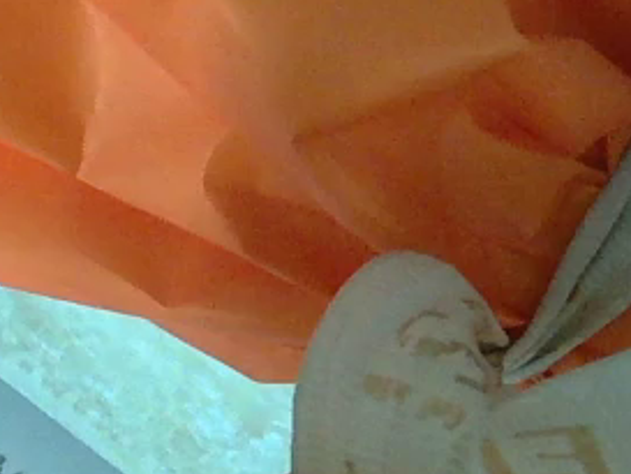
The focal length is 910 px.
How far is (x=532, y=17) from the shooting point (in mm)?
88

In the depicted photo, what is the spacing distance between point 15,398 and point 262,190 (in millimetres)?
688

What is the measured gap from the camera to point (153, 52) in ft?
0.30

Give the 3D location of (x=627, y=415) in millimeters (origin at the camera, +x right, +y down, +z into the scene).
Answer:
(21, 12, 67)

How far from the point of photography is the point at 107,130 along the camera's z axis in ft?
0.33

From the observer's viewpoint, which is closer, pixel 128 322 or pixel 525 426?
pixel 525 426

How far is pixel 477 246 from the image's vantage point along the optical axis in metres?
0.10

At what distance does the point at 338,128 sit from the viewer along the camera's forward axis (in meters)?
0.08

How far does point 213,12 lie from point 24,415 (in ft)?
2.31

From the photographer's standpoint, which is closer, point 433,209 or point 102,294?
point 433,209

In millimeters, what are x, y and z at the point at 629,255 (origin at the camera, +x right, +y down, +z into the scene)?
(32, 2, 100)

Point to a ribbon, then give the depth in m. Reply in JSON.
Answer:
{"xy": [396, 412], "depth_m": 0.080}

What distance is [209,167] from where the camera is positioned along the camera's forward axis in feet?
0.33

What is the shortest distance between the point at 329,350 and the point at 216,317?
0.04 metres

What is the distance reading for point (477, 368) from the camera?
0.273 feet

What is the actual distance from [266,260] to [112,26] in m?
0.03

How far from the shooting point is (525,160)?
0.314 feet

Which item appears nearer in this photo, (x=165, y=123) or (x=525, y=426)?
(x=525, y=426)
